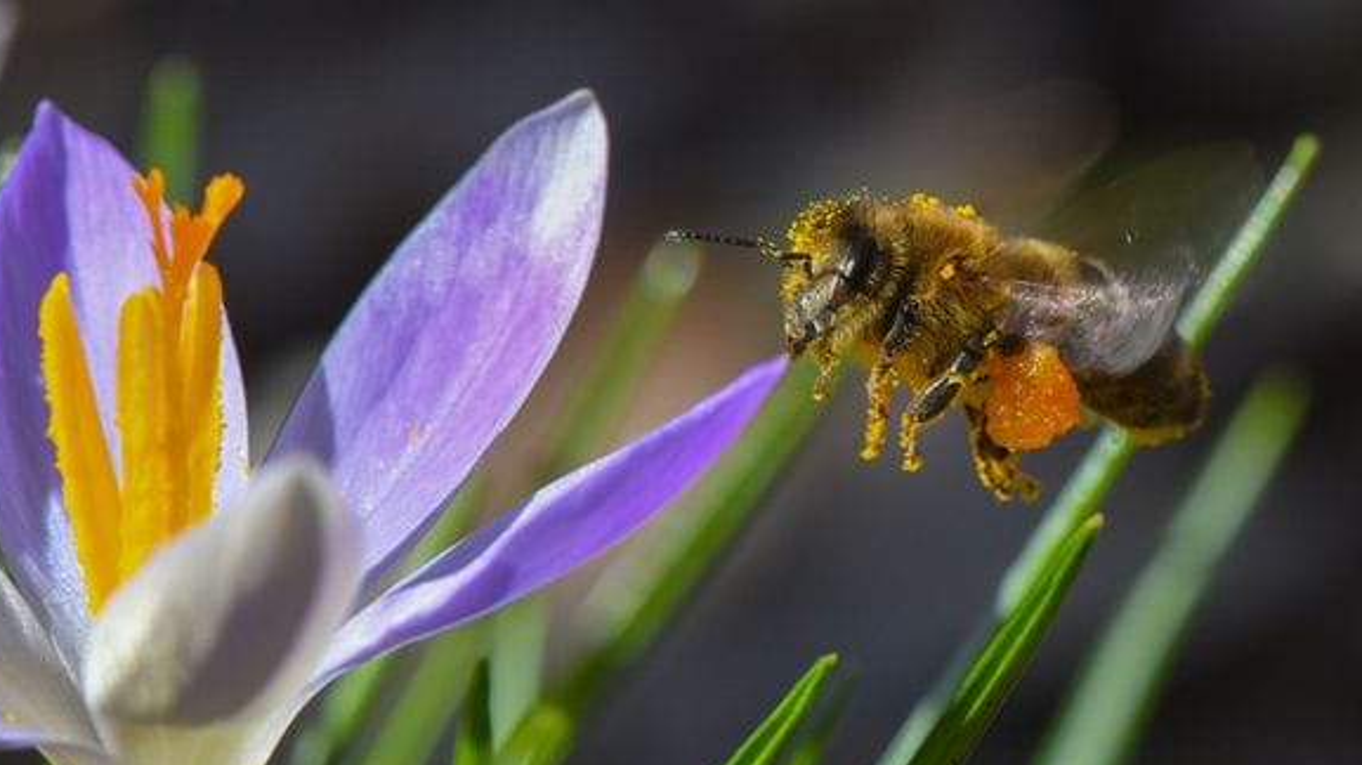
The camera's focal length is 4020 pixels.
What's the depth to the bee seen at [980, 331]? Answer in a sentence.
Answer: The bee seen at [980, 331] is at a depth of 0.115 metres.
